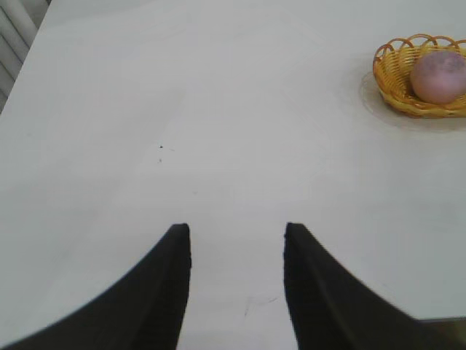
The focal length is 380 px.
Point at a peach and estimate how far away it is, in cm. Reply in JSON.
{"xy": [438, 75], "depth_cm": 41.2}
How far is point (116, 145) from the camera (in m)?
0.417
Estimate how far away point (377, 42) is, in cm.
52.8
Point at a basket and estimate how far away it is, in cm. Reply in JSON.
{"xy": [392, 87], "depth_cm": 44.5}
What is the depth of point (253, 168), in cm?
40.1
